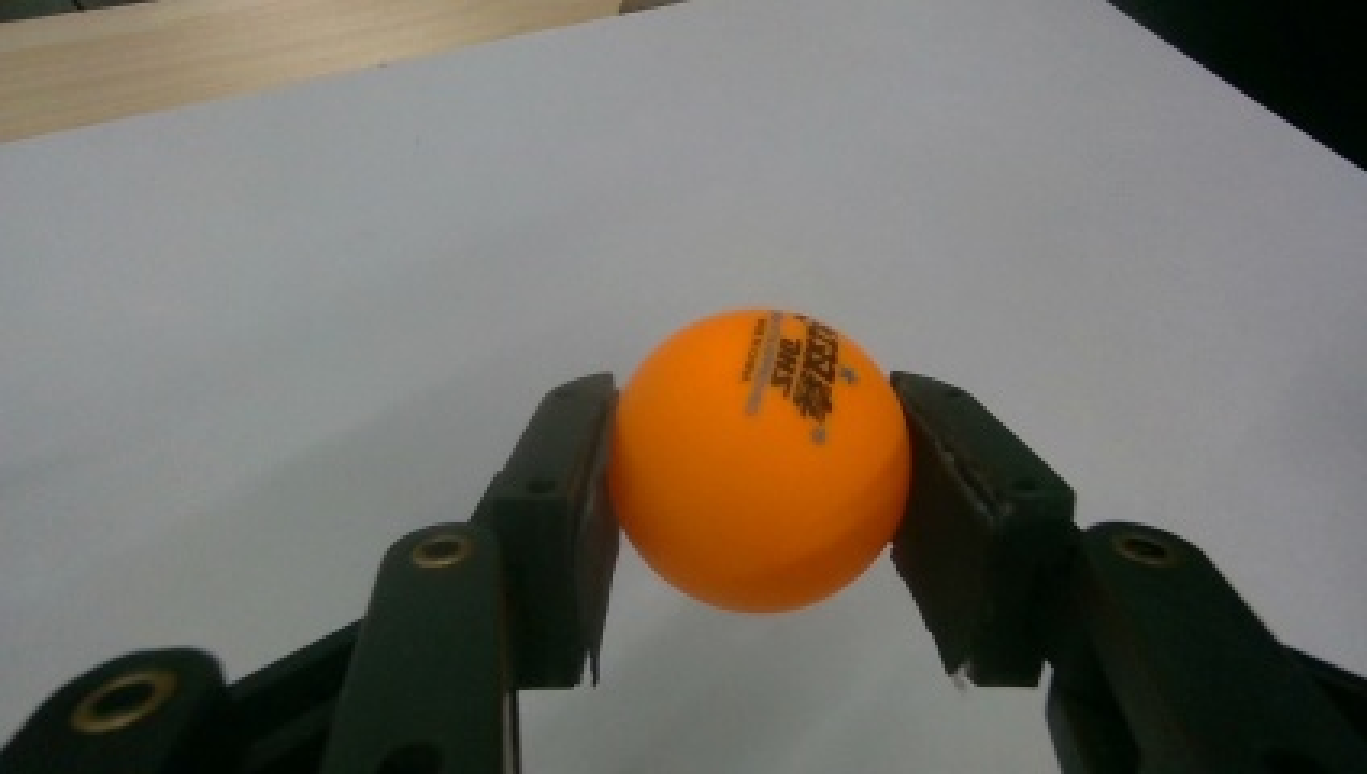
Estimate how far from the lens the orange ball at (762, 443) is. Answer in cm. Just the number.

7.0

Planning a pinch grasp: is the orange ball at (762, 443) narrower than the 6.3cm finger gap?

Yes.

